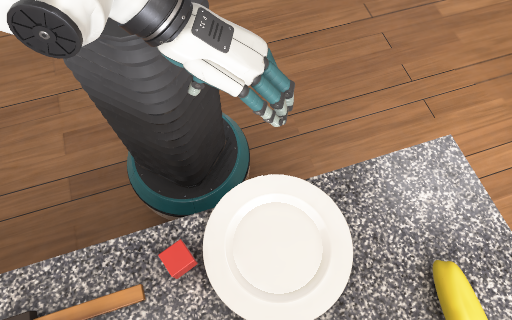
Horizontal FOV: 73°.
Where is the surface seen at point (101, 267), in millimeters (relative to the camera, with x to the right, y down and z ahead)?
(-304, 212, 685)

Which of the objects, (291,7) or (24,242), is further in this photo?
(291,7)

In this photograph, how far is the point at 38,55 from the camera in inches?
80.37

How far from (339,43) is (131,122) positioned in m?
1.517

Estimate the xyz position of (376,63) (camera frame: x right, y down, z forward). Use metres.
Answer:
(0.721, -0.577, 2.081)

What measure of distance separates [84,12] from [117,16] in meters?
0.064

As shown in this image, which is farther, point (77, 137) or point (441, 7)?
point (441, 7)

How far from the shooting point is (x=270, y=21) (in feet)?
7.200

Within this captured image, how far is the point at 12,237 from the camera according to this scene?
1.614m

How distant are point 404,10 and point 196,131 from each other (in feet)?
5.978

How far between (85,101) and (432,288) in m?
1.878

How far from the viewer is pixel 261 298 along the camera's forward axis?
2.153 feet

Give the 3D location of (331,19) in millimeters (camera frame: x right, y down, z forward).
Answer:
(481, -895, 2215)

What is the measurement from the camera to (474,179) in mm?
781

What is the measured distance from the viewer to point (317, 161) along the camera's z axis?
181.0 cm

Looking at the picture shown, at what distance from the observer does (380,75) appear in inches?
80.52

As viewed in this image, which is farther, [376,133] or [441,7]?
[441,7]

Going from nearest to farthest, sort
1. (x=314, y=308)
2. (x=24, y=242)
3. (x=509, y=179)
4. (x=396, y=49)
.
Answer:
(x=314, y=308), (x=24, y=242), (x=509, y=179), (x=396, y=49)

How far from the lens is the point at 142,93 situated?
855 mm

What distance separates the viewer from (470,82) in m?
2.041

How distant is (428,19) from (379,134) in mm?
950

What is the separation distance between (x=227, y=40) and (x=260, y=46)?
4.0 centimetres

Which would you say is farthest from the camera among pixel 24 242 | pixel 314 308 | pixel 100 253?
pixel 24 242
